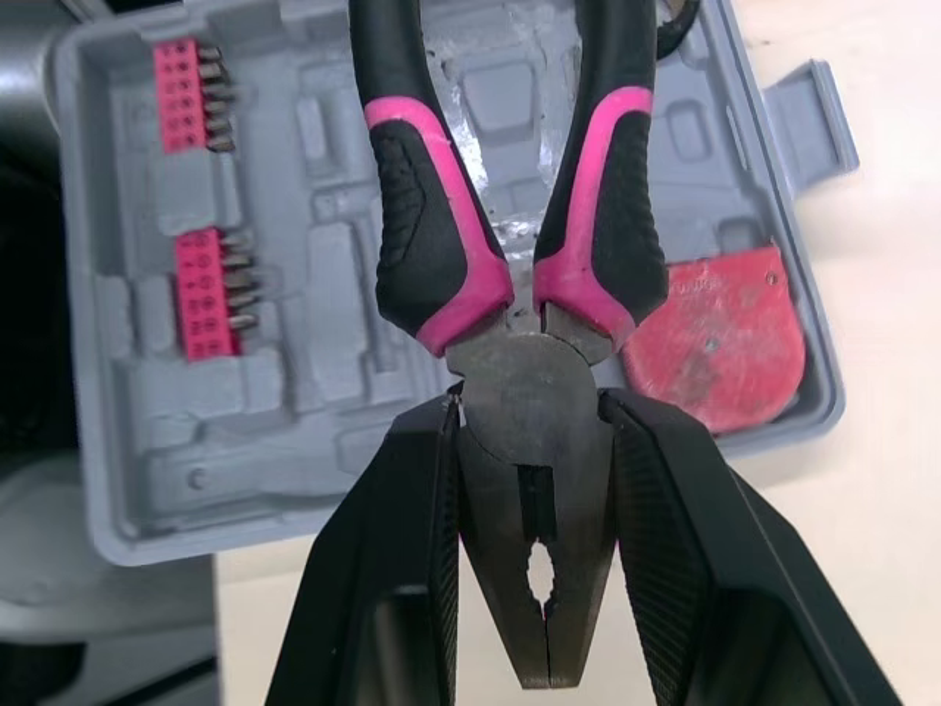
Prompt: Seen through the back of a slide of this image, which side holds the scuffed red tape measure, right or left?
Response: Left.

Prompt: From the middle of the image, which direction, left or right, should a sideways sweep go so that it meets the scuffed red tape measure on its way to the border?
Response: Right.

